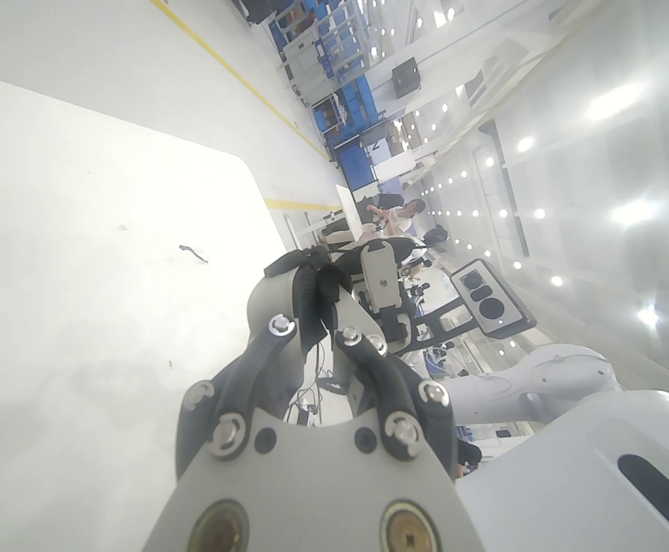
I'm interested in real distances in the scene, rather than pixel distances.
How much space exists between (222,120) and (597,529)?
2630mm

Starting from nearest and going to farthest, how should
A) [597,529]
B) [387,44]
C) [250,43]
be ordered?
[597,529], [250,43], [387,44]

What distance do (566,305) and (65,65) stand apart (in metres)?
9.089

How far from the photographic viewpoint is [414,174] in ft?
25.051

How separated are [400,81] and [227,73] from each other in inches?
202.75

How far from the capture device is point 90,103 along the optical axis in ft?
3.443

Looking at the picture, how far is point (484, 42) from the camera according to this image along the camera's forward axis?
17.692ft

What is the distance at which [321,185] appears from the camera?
14.829ft

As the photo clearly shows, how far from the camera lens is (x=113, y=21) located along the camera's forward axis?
128.8cm

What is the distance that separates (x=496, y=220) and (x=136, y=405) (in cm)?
870.8

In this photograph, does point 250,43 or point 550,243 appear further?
point 550,243

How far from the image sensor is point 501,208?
22.202 ft

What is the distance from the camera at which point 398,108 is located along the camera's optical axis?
616.8cm

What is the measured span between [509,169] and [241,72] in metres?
7.306

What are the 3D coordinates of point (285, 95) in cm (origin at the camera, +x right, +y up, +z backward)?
(-64.9, 321.4, -418.8)

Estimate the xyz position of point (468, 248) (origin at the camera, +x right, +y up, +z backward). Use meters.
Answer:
(4.780, 0.856, -7.607)

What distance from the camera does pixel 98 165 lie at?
0.336 m

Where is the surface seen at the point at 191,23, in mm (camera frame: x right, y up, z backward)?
(-1130, 2176, -2020)

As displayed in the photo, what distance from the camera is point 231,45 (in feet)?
8.684

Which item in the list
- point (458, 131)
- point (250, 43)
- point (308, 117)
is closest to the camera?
point (250, 43)

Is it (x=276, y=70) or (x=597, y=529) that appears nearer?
(x=597, y=529)

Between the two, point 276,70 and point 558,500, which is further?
point 276,70

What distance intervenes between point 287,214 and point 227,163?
6.596ft
